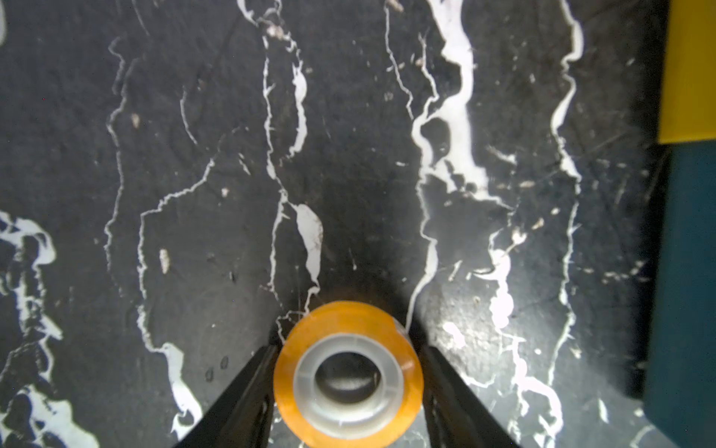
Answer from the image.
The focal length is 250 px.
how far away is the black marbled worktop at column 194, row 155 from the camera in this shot approx. 78 mm
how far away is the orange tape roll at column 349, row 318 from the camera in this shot approx. 78 mm
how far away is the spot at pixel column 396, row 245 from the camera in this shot approx. 82 mm
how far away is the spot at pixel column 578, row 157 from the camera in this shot approx. 77 mm
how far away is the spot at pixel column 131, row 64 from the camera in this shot approx. 74 mm
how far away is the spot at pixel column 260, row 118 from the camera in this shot approx. 76 mm
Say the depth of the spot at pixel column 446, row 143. approx. 76 mm
